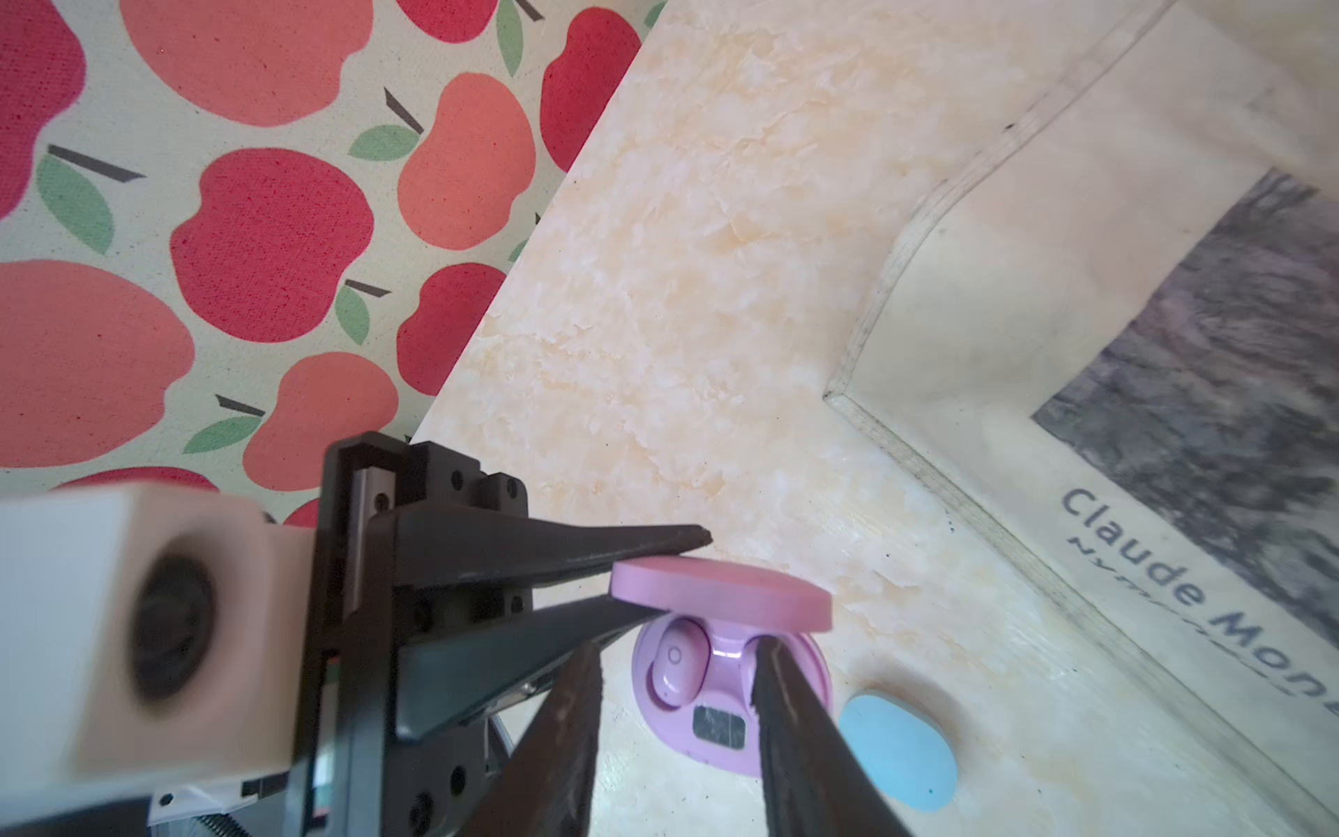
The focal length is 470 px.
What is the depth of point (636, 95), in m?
0.53
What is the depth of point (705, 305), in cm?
41.1
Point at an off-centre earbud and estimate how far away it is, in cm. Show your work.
Pixel: (681, 660)
Edge pixels: (656, 654), (705, 671)
Size in the image = √((705 - 656)² + (671 - 654)²) = 52 px
Real size ≈ 1.4 cm
Distance from the camera = focal length × real size / size in the image = 470 × 1.4 / 52 = 12.7 cm
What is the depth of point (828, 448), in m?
0.33
